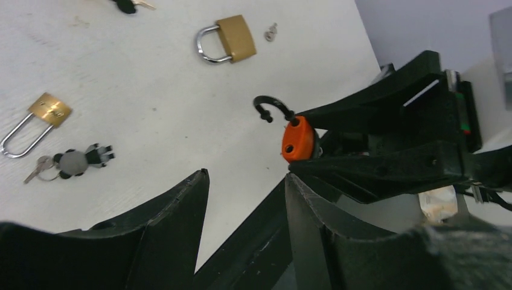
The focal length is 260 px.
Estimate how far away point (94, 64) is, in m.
0.31
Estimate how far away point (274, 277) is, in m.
0.46
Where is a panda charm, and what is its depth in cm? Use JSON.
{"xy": [73, 161], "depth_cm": 28.5}
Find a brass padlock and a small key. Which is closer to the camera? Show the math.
Brass padlock: at (232, 27), depth ≈ 40.7 cm
Small key: at (45, 161), depth ≈ 27.9 cm
Compare the depths: 27.9 < 40.7
Closer to the camera: small key
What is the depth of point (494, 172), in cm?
18.5
